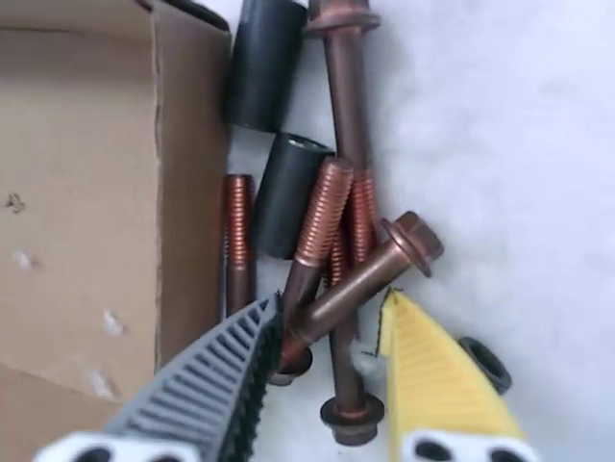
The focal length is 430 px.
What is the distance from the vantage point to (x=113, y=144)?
157 millimetres

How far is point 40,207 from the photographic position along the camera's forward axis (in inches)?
6.81

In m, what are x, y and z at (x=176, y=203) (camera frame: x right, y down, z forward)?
(-0.038, -0.008, 0.127)

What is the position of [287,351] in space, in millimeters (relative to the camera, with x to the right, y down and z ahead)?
(-7, 39, 141)

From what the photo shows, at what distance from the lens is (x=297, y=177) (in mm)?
129

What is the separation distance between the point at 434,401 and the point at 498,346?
0.058 metres

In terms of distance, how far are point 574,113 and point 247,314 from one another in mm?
103

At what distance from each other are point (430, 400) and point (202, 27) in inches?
4.38

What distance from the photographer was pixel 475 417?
83mm

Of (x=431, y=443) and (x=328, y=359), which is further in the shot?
(x=328, y=359)

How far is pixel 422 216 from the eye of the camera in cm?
13.4

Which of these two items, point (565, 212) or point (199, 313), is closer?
point (565, 212)

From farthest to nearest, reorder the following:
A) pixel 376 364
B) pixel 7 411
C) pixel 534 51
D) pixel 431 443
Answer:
1. pixel 7 411
2. pixel 376 364
3. pixel 534 51
4. pixel 431 443

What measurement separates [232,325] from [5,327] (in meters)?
0.143

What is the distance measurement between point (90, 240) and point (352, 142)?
110 millimetres

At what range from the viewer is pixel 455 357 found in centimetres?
9.9

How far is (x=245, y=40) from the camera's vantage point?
126mm

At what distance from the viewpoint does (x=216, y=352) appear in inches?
3.97

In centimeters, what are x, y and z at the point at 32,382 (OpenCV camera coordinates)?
(-12.2, 6.6, 19.1)

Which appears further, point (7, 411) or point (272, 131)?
point (7, 411)

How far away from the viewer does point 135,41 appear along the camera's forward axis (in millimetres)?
145

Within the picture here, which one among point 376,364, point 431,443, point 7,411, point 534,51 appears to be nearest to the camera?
point 431,443
